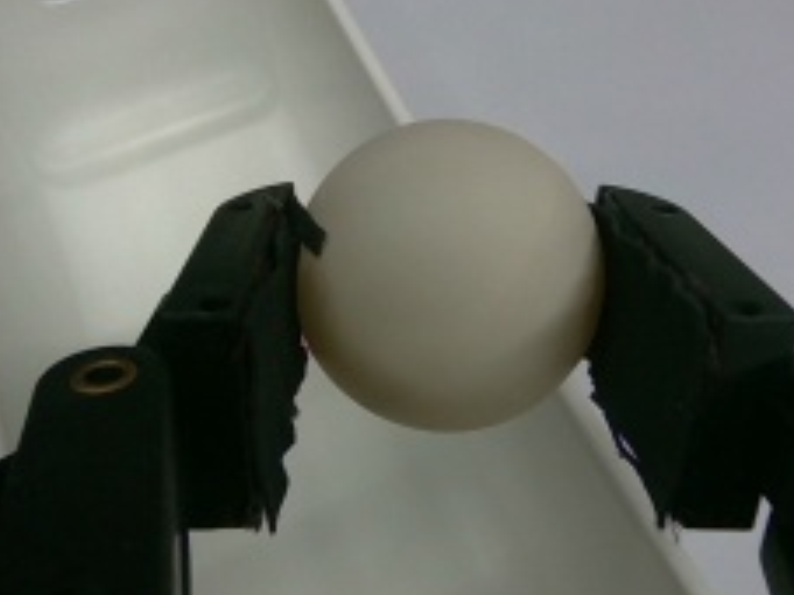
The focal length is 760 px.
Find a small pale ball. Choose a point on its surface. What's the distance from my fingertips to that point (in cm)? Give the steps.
Where the fingertips would meet: pixel (439, 274), depth: about 11.4 cm
Small pale ball: pixel (491, 337), depth: about 8.6 cm
Ahead = object depth - fingertip depth = 8.6 - 11.4 = -2.8 cm
Right of the fingertips: about 0.4 cm
Down from the fingertips: about 0.5 cm
Total distance = sqrt(ahead^2 + right^2 + down^2) = sqrt((-2.8)^2 + 0.4^2 + 0.5^2) = 2.9 cm
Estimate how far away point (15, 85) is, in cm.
24.0
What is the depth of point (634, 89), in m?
0.280
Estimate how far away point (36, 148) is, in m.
0.255
